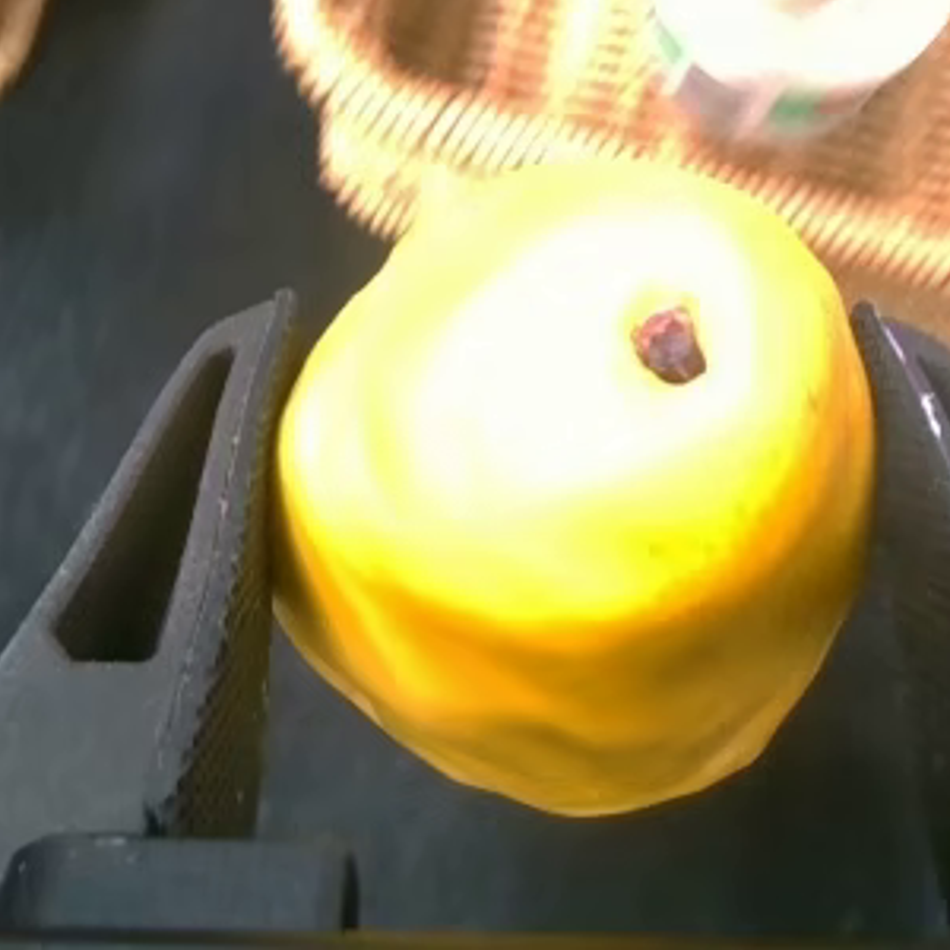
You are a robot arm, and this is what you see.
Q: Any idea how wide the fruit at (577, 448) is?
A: About 63mm across.
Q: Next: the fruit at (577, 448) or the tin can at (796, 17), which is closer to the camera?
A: I'd say the fruit.
